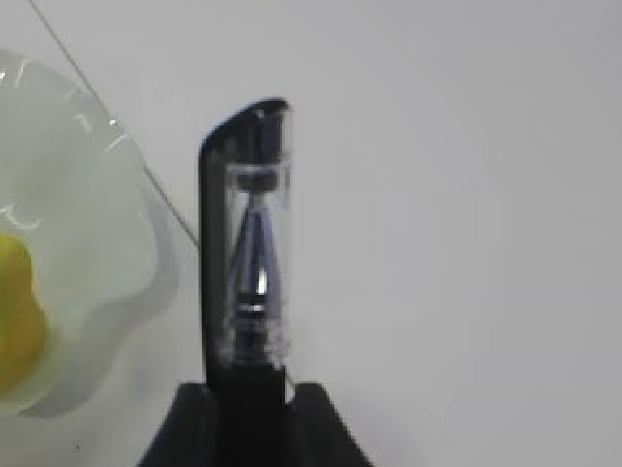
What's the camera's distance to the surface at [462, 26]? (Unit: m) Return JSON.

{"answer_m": 0.646}

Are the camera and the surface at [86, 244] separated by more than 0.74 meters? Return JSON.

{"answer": false}

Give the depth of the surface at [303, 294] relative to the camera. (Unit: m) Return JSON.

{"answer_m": 0.401}

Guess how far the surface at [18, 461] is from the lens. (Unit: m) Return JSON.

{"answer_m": 0.301}

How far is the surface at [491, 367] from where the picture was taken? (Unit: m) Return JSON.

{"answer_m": 0.401}

